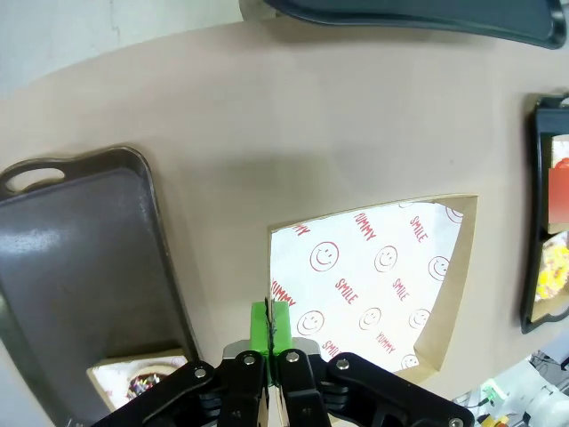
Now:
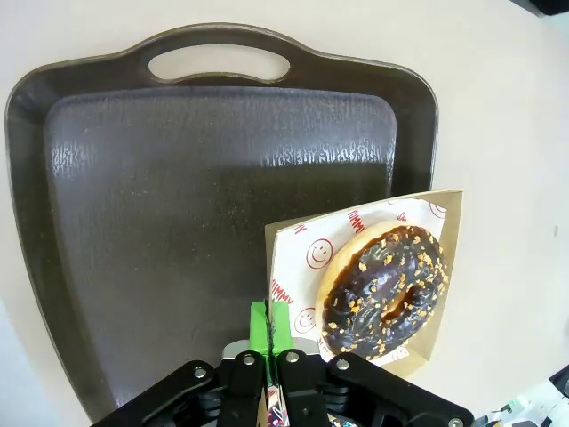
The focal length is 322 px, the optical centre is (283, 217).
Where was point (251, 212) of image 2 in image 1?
[71, 258]
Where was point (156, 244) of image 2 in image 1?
[36, 282]
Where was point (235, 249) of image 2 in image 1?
[71, 281]
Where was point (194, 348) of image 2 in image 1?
[74, 348]
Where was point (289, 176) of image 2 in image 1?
[83, 233]
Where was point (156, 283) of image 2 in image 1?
[42, 306]
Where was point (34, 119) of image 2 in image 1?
out of view
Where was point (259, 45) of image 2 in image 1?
[36, 167]
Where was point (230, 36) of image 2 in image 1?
[22, 168]
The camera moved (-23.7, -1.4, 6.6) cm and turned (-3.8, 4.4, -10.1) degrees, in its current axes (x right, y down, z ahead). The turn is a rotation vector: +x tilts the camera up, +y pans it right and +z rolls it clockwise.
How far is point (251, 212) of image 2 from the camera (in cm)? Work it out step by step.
In image 1: (71, 258)
Lens distortion: too large to triangulate
Depth: about 21.6 cm
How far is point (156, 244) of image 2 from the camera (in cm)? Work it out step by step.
In image 1: (36, 282)
Lens distortion: too large to triangulate
Depth: about 21.1 cm
